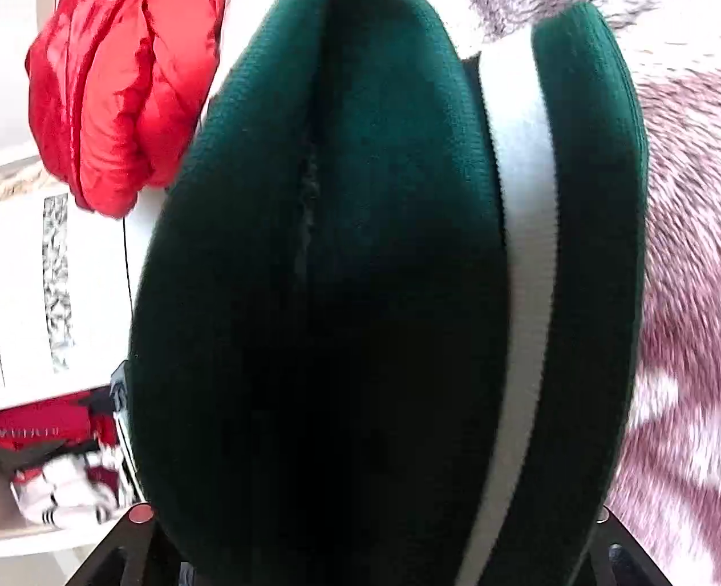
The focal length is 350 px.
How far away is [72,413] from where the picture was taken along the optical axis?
1052mm

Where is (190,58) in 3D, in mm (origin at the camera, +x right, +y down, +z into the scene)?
(-296, -421, 464)

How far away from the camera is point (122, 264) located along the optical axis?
4.231ft

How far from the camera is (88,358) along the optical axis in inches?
44.64

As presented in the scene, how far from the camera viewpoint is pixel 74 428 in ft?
3.430

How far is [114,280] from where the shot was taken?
125.9 centimetres

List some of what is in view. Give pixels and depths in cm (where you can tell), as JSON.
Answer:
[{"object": "white wardrobe", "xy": [11, 298]}, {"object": "red puffer jacket", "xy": [125, 76], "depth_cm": 43.4}]

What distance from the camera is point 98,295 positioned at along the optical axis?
1.207 metres

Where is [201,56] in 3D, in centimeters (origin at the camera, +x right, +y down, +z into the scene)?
(-27.8, -42.6, 47.0)

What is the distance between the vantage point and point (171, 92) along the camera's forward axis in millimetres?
490

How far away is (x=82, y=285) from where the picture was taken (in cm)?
117.6
